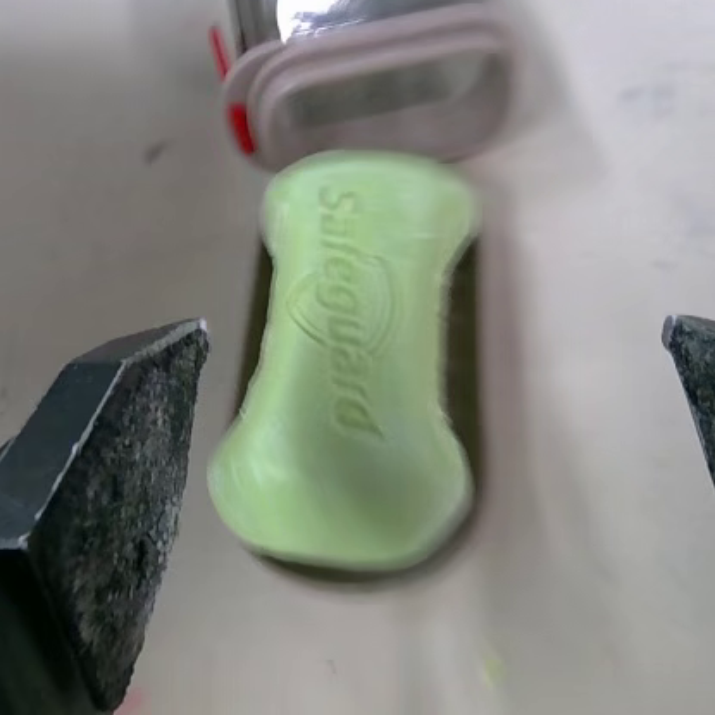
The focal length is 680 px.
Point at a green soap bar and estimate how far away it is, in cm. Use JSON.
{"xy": [340, 469], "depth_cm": 12.2}
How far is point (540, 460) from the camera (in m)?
0.15
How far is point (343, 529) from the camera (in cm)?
12.0
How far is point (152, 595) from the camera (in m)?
0.08
